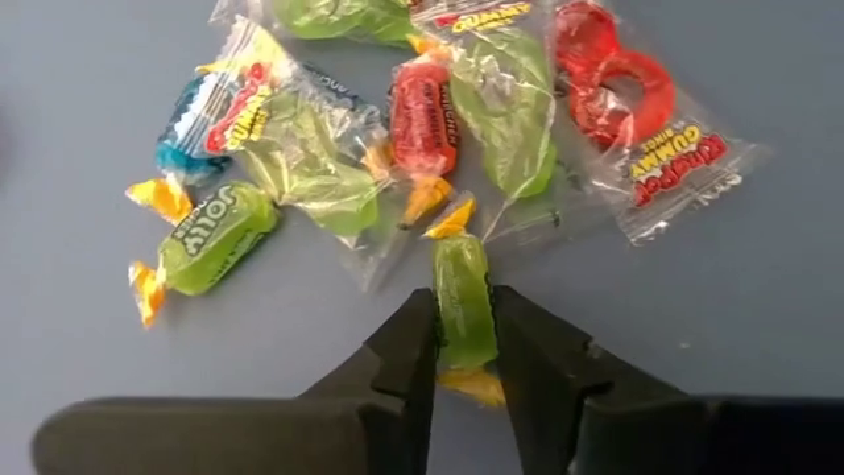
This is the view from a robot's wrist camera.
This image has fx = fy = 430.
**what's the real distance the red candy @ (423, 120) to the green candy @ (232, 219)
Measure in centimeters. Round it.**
6cm.

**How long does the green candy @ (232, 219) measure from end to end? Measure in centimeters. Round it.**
3cm.

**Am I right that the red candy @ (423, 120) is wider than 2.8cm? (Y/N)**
N.

